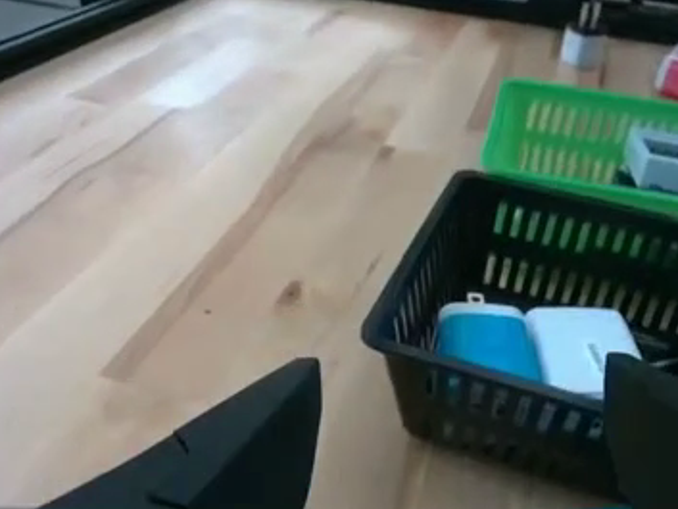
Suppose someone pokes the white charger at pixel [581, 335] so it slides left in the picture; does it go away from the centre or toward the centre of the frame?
toward the centre
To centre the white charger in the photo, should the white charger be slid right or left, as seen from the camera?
left
